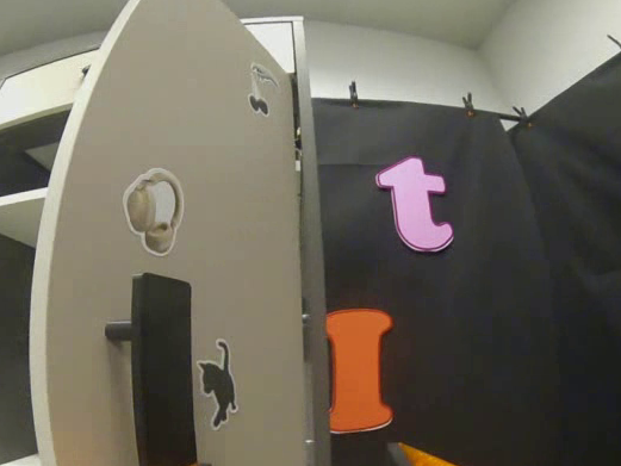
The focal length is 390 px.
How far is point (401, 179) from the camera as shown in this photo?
3.367 ft

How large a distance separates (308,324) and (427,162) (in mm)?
858

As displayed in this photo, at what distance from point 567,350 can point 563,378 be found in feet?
0.273

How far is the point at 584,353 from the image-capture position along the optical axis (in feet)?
2.430

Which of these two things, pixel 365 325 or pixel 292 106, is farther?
pixel 365 325

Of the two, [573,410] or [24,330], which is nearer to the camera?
[24,330]

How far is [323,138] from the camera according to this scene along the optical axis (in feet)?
3.615

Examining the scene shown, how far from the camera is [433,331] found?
0.842 m

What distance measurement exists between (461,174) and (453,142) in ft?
0.472

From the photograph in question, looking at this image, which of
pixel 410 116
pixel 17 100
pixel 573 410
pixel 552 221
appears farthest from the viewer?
pixel 410 116

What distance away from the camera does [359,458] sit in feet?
2.323

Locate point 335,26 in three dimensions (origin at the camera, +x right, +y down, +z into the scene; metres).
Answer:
(0.168, -1.406, 1.964)

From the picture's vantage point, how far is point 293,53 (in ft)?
1.703

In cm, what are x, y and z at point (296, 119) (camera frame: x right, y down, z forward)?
(-1.6, -16.4, 46.6)

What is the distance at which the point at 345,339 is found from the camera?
795 mm

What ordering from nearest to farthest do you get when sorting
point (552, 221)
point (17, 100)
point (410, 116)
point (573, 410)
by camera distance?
point (17, 100), point (573, 410), point (552, 221), point (410, 116)

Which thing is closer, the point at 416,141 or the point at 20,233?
the point at 20,233

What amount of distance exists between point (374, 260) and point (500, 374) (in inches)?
17.96

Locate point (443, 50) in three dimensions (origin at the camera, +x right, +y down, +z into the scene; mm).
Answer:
(815, -1300, 2000)

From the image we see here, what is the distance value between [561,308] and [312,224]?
84.0cm

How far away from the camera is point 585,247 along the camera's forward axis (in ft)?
2.692

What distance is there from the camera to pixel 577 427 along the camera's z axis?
674 millimetres

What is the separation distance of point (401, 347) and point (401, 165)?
1.857 ft
